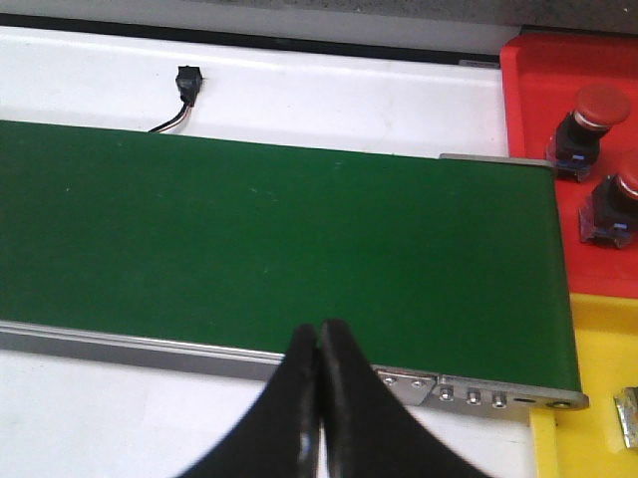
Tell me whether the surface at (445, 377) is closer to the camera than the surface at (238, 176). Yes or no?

Yes.

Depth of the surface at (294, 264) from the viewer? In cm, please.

30.0

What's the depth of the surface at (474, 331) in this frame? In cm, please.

27.7

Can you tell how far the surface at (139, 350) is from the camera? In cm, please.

29.0

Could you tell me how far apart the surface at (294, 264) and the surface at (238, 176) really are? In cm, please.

7.7

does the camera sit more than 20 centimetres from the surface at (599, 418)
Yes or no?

Yes.

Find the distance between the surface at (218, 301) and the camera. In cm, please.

28.9

